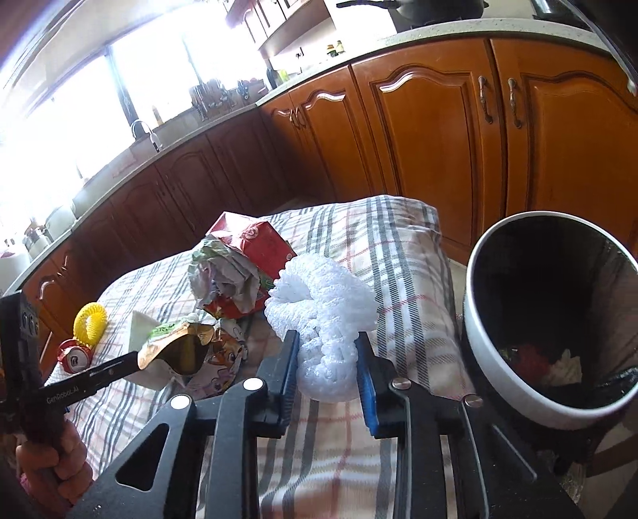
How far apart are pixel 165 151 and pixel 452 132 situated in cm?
141.9

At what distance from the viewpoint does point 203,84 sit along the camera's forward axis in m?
1.233

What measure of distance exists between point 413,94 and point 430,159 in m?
0.200

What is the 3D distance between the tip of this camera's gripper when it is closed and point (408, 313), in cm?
6.9

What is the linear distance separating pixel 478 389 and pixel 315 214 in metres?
0.300

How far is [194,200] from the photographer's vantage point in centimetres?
129.8

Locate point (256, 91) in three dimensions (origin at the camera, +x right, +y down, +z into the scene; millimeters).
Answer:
(-518, -1383, 1439)

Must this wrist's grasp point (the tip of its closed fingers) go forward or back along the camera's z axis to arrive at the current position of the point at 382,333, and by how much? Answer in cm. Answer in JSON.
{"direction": "forward", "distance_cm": 3.9}

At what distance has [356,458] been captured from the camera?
11.2 cm

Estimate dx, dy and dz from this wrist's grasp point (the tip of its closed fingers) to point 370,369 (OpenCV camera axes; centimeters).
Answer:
(1.6, 0.0, -4.2)

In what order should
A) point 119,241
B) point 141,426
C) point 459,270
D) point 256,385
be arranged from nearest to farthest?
point 256,385
point 141,426
point 459,270
point 119,241

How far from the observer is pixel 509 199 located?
461 millimetres

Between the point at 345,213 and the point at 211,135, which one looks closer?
the point at 345,213

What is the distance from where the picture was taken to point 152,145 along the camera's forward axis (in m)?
1.311

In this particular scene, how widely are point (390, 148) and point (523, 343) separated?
692 mm

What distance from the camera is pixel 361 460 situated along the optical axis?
0.362ft

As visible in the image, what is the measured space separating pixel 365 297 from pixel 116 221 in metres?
1.600

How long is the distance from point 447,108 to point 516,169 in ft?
0.731

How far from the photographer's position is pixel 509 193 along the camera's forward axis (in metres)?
0.452

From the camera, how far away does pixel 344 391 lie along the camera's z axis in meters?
0.102

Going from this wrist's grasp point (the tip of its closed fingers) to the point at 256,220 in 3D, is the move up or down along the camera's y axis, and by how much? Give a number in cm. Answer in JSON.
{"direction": "up", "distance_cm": 7.9}

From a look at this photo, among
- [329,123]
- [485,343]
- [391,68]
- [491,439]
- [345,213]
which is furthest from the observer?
[329,123]

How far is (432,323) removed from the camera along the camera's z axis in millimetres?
152

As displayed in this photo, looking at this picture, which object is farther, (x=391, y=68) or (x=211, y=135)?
(x=211, y=135)

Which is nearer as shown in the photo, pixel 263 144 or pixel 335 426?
pixel 335 426

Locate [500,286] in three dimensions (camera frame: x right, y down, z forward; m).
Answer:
(0.184, 0.013, 0.208)

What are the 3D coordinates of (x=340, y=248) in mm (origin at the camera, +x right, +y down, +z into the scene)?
(17, -27, 263)
